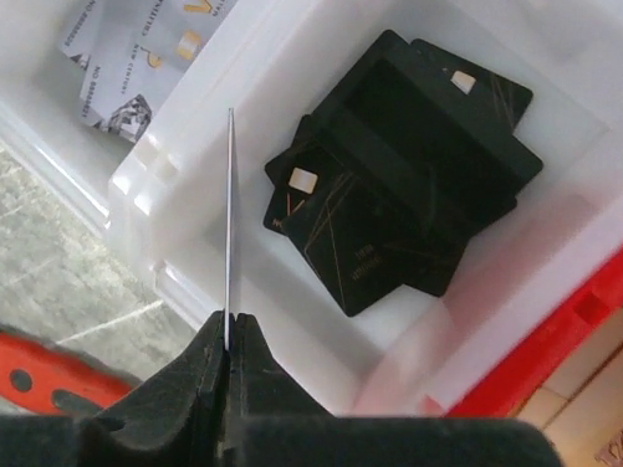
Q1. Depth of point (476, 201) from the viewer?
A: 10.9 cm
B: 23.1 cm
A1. B

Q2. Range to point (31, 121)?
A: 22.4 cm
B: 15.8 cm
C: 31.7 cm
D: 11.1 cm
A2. A

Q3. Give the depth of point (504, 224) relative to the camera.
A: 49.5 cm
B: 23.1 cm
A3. B

